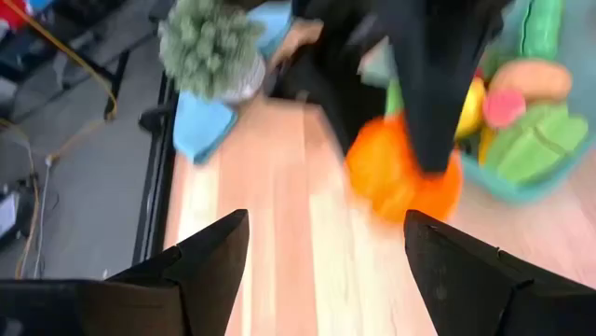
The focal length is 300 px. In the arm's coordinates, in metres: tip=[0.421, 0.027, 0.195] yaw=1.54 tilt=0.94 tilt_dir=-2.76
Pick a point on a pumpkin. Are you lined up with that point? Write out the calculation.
Pumpkin: at (400, 173)
Where the gripper would land, going straight down: (421, 285)
Gap right in the image ≈ 0.027 m (as if seen from straight overhead; perspective puts the point's pixel left of the landing spot)
Gap up in the image ≈ 0.017 m
Image right, in the arm's axes = (cos(yaw), sin(yaw)) = (cos(1.54), sin(1.54)) = (0.031, 1.000)
Image up, in the arm's axes = (-sin(yaw), cos(yaw)) = (-1.000, 0.031)
Move = gap right · image right + gap up · image up = 0.027 · (0.031, 1.000) + 0.017 · (-1.000, 0.031) = (-0.016, 0.028) m
Target = tip + move = (0.421, 0.027) + (-0.016, 0.028) = (0.405, 0.055) m
Length of the move = √((-0.016)² + 0.028²) = 0.032 m
Lined up (within 0.02 m)? 0.032 ≥ 0.02, so no
